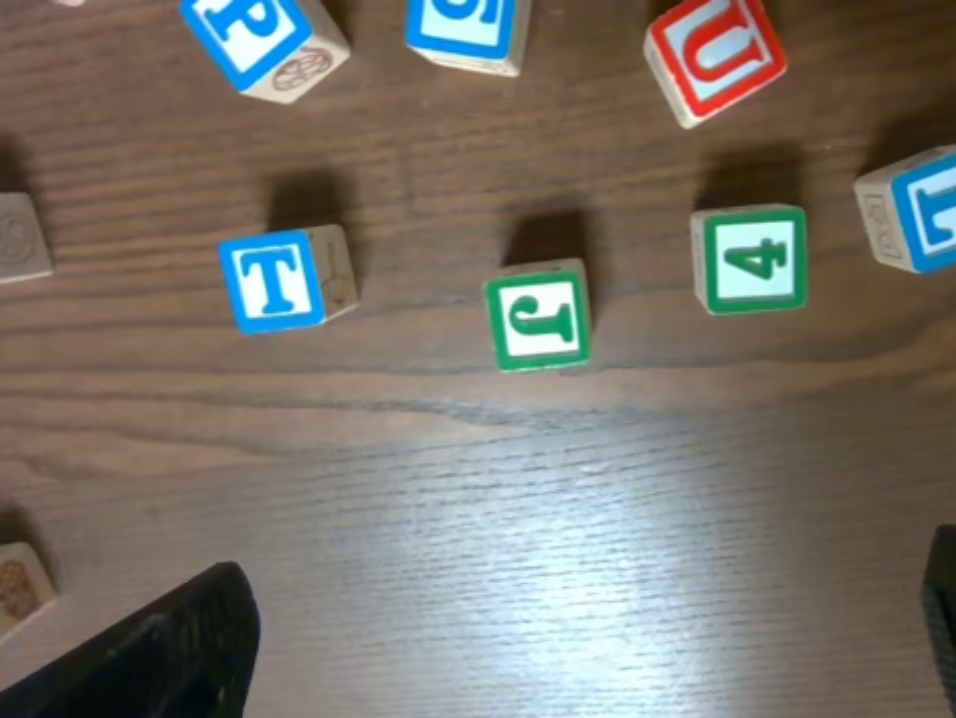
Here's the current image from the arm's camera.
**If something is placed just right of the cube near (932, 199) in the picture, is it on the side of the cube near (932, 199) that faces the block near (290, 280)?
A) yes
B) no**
B

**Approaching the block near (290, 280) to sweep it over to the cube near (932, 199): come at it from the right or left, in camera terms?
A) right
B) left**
B

